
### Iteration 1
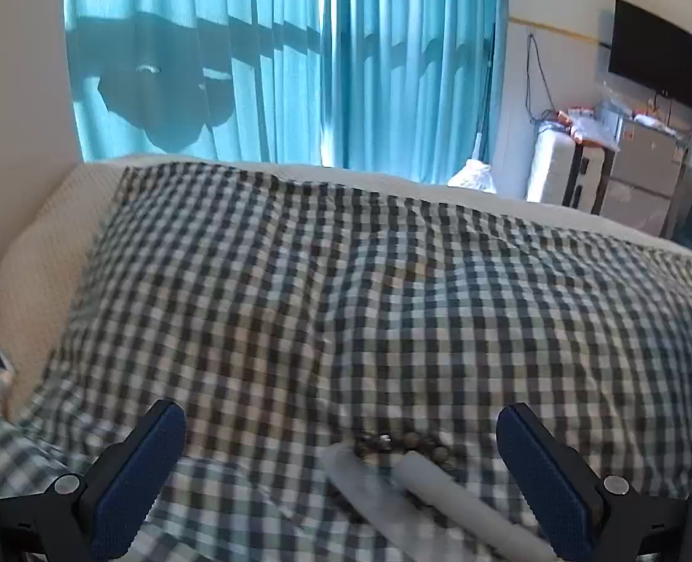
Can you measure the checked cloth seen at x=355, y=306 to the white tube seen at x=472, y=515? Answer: 18.8 cm.
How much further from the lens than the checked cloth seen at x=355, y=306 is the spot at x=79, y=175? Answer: 21.3 cm.
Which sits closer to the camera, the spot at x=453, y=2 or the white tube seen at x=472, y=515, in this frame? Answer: The white tube seen at x=472, y=515.
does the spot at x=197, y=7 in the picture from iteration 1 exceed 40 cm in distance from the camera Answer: Yes.

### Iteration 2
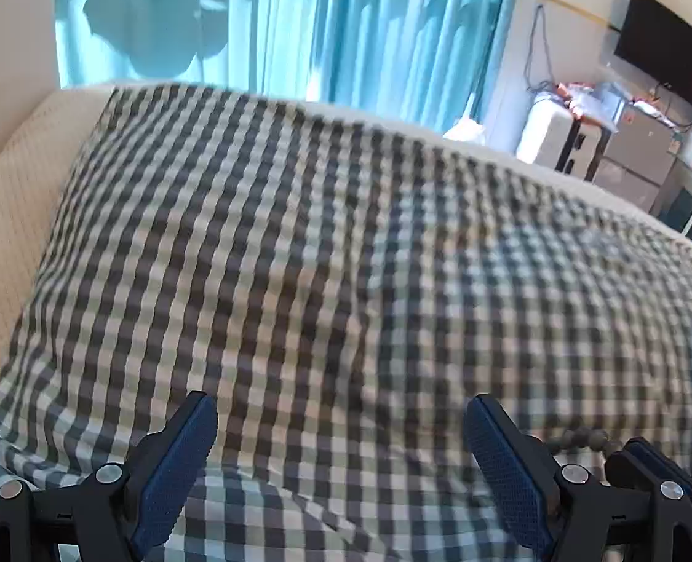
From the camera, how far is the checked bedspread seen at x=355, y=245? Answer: 28.2 cm.
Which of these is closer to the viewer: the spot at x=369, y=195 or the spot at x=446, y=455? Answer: The spot at x=446, y=455.
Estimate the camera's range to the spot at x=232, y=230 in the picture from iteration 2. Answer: 24.2 cm.
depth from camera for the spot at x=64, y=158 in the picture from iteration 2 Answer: 30.1 cm.
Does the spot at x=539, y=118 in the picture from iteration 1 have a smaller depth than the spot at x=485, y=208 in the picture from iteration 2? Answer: No.
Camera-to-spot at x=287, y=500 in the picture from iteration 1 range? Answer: 22.9 cm.
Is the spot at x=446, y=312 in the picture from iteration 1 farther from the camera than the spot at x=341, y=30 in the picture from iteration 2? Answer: No.
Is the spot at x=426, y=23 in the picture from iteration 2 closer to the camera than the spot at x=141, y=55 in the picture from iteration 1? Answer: No.
